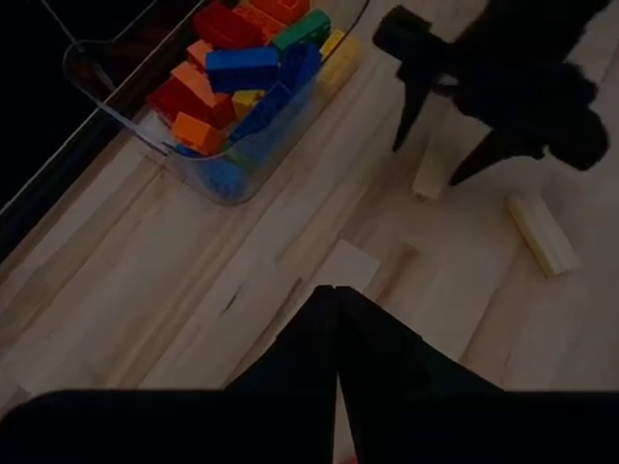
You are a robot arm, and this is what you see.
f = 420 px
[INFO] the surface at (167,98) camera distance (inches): 16.0
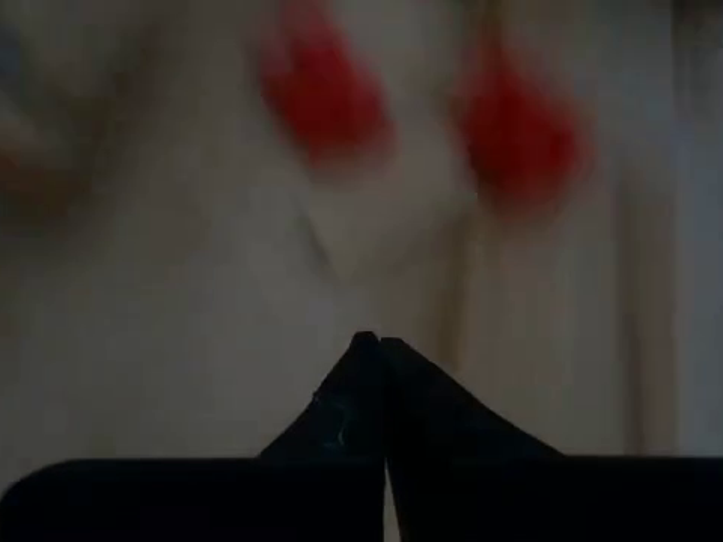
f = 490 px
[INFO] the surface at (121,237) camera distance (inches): 7.9
